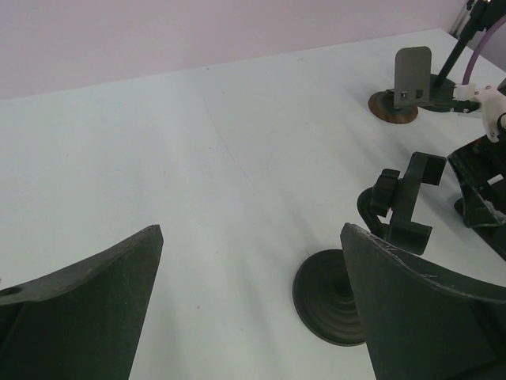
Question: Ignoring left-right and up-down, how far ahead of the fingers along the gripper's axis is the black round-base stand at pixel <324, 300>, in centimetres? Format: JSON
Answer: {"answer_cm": 4.9}

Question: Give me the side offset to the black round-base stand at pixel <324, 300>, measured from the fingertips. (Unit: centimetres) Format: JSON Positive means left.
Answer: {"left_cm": -8.2}

